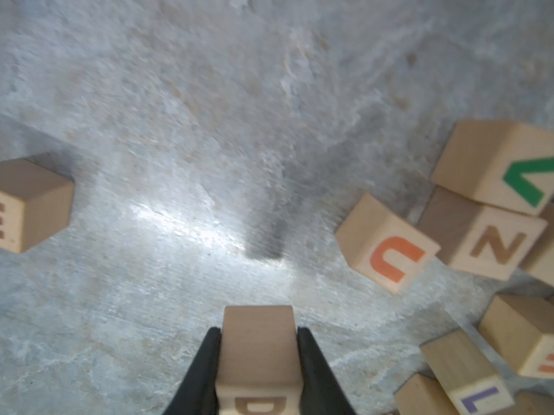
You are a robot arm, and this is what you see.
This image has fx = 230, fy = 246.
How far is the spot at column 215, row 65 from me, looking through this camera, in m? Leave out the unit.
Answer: 0.106
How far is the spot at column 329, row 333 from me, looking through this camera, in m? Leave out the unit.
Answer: 0.164
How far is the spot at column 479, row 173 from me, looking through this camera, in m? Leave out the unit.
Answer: 0.099
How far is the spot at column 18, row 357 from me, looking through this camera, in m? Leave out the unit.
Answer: 0.172
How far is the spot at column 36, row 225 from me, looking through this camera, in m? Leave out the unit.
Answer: 0.110
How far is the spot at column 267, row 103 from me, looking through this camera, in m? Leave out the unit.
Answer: 0.112
